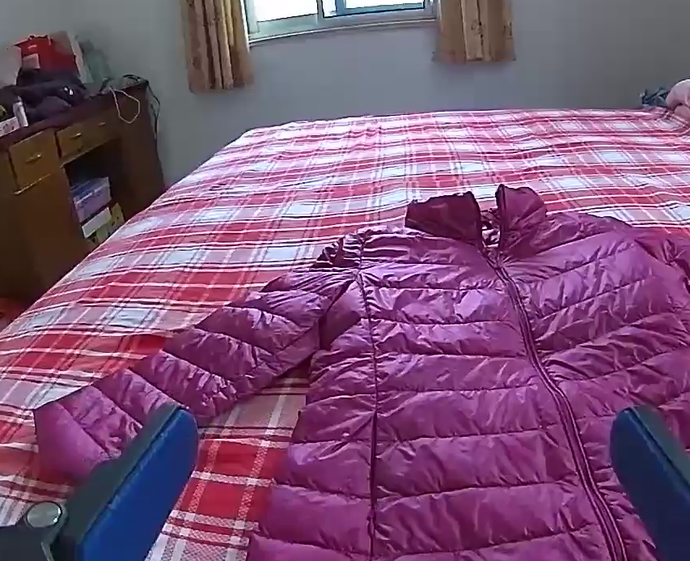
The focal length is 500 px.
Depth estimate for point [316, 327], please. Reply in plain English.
In this image, the depth of point [316, 327] is roughly 50.5 cm.
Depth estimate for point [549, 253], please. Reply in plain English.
In this image, the depth of point [549, 253] is roughly 55.7 cm.
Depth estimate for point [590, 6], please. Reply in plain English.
In this image, the depth of point [590, 6] is roughly 187.1 cm.
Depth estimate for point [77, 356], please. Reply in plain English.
In this image, the depth of point [77, 356] is roughly 52.3 cm.
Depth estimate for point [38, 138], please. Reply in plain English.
In this image, the depth of point [38, 138] is roughly 161.8 cm.
